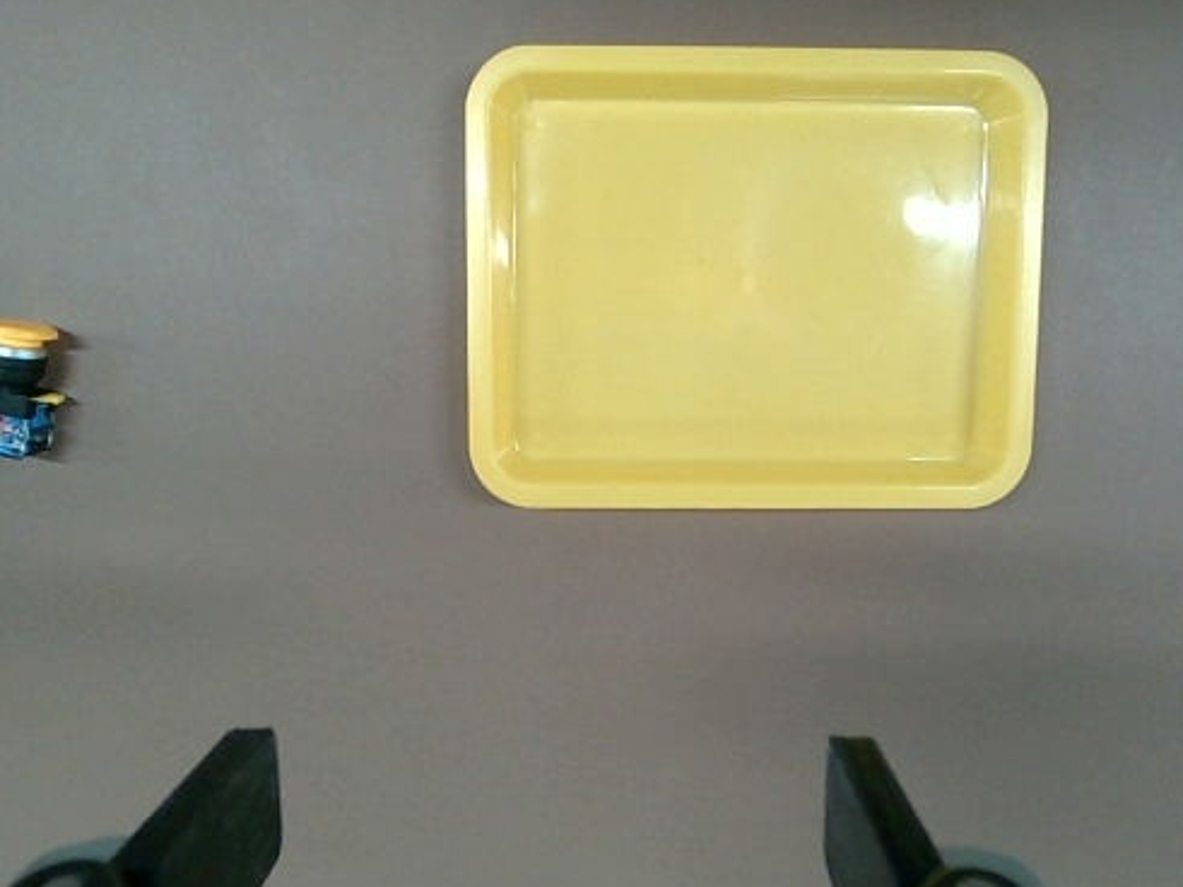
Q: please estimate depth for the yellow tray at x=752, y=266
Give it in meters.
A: 0.569 m.
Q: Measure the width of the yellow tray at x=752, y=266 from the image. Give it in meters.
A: 0.337 m.
